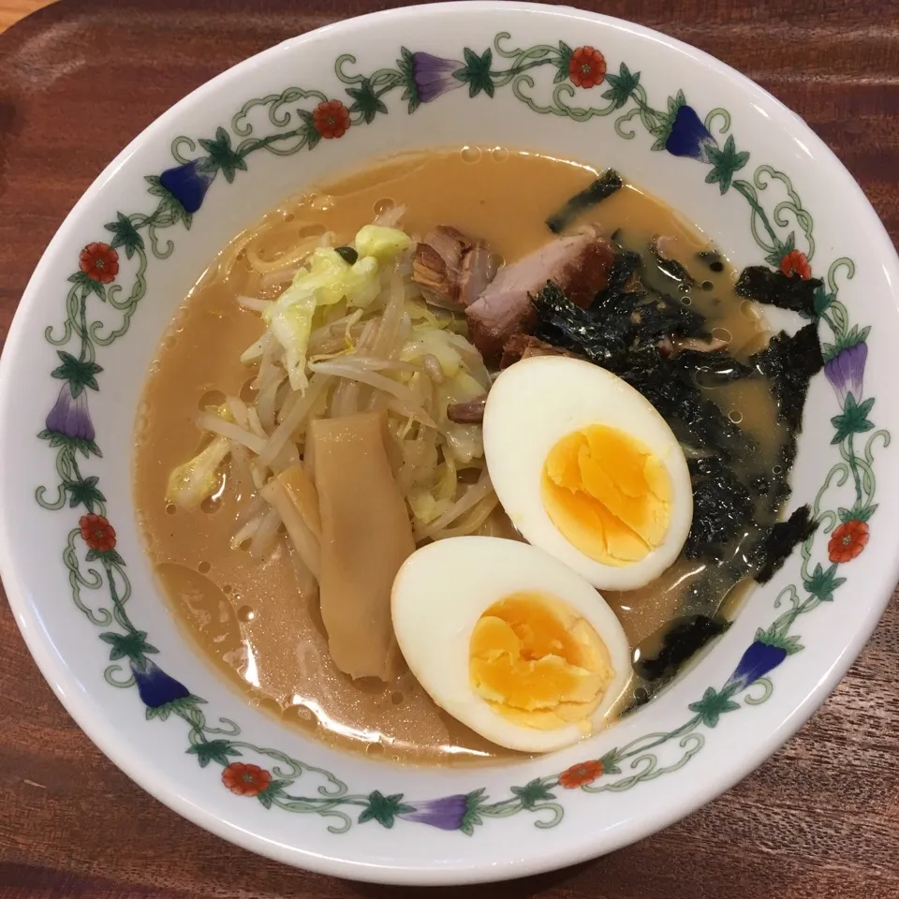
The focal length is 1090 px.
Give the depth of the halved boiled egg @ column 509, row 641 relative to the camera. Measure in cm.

Its depth is about 22.2 centimeters.

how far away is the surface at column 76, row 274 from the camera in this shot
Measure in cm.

I'd estimate 23.9 centimeters.

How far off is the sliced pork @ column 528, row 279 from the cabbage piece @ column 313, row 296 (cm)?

About 5.2 centimeters.

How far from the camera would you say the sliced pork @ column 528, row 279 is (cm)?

Around 26.6 centimeters.

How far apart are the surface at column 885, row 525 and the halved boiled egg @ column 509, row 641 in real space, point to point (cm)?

approx 7.7 centimeters

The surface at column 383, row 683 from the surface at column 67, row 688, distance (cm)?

Roughly 6.7 centimeters in a straight line.

